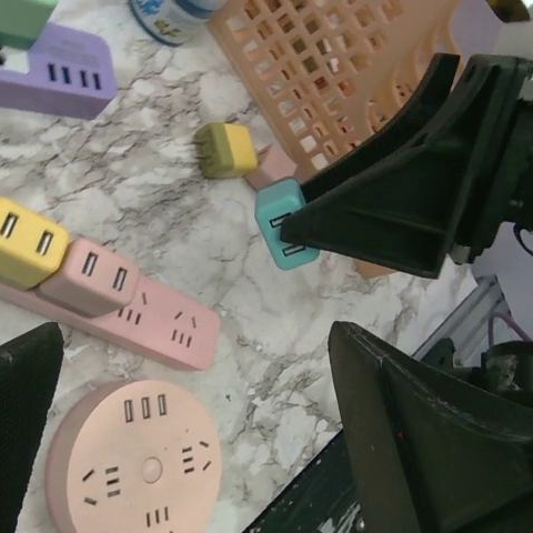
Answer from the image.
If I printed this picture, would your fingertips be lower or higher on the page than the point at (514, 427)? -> Higher.
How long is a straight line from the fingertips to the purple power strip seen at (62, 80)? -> 231 mm.
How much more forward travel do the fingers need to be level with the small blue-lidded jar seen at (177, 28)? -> 326 mm.
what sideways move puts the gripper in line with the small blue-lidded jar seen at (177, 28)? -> Left 24 mm.
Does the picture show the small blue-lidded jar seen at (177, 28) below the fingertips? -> No.
